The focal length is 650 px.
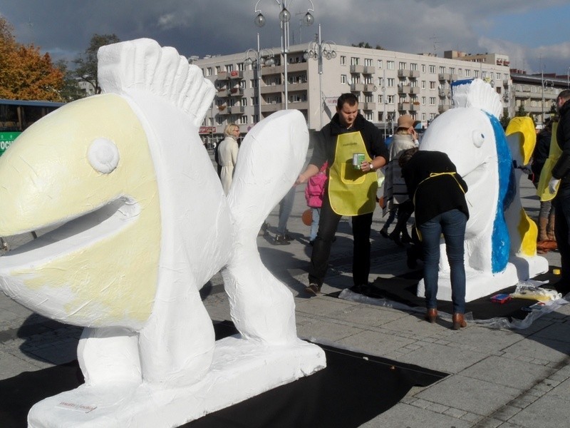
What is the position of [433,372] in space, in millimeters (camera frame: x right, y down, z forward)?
(933, 991, 4051)

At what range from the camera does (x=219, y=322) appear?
17.5ft

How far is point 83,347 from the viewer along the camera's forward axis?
11.4 feet

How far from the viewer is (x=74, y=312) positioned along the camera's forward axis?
2996 mm

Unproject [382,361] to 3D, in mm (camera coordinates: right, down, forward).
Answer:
(642, 964, 4227)

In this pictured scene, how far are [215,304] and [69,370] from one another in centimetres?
198

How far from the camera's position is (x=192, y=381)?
3.41m

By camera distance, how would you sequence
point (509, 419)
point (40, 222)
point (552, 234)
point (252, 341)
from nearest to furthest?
point (40, 222) < point (509, 419) < point (252, 341) < point (552, 234)

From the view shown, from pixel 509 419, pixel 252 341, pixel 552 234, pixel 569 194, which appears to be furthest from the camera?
pixel 552 234

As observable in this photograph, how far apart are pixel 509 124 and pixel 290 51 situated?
1947 inches

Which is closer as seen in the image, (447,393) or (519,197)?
(447,393)

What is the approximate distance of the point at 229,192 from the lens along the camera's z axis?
13.1 feet

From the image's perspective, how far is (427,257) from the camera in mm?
5098

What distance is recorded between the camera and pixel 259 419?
135 inches

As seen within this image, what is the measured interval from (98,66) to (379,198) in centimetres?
464

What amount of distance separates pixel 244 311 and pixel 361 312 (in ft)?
6.33

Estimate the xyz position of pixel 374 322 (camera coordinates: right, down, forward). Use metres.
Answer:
(0.73, 0.88, 5.29)

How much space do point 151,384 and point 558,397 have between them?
2.24m

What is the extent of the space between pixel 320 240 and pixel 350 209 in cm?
41

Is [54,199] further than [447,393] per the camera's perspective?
No

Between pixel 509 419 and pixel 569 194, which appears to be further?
pixel 569 194

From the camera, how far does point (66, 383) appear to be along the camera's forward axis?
402 cm

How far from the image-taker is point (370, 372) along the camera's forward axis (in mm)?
4023
